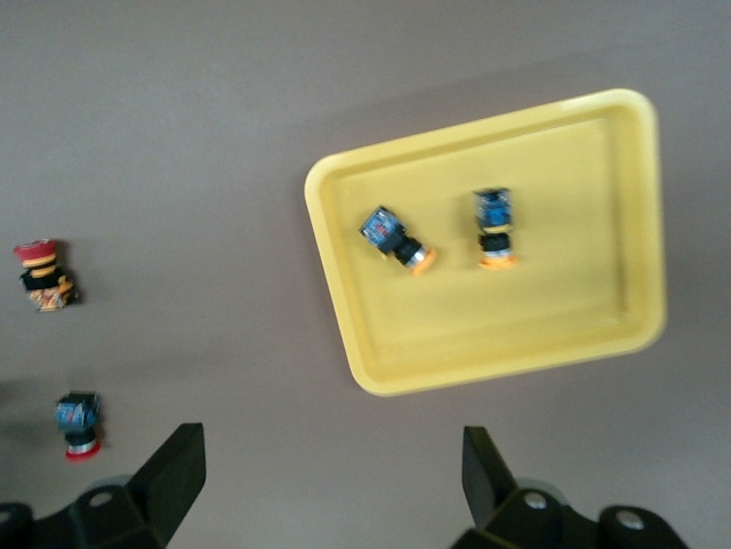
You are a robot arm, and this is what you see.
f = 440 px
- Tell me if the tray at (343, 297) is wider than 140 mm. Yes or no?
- yes
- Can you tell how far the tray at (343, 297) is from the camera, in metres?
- I'd estimate 0.467 m.
